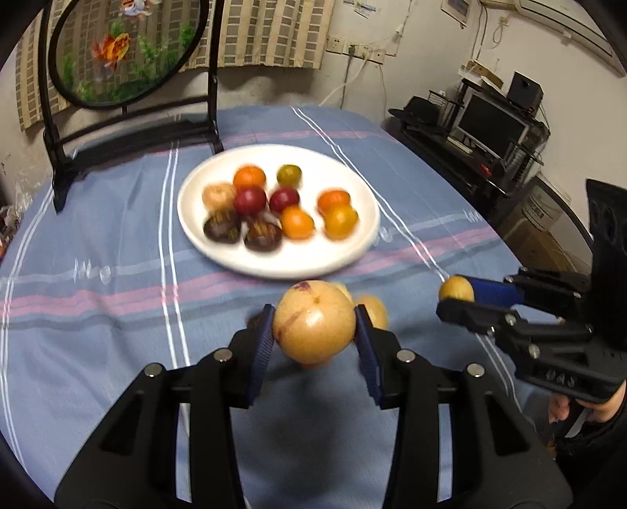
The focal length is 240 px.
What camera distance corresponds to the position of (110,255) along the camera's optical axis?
0.705 ft

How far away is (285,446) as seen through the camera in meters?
0.139

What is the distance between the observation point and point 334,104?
3.451ft

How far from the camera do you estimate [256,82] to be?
0.862m

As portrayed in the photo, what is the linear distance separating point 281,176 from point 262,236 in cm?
11.3

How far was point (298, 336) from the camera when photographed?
0.098 metres

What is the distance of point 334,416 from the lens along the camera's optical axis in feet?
0.533

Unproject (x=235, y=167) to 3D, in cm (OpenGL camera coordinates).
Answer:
(-11.8, 12.3, -33.9)

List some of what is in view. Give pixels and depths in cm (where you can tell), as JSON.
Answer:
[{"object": "white plate", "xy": [352, 250], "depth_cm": 24.5}, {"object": "large fruit", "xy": [313, 327], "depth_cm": 9.8}, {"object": "blue tablecloth", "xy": [98, 313]}]

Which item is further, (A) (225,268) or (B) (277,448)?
(A) (225,268)

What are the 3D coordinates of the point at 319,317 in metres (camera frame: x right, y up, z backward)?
(0.003, -0.029, -0.099)

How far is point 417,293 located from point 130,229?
36.3cm

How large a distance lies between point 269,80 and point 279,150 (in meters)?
0.788

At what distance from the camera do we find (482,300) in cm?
13.6

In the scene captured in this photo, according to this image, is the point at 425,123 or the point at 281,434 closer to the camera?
the point at 281,434

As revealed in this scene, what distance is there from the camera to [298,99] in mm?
993

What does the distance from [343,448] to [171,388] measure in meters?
0.157
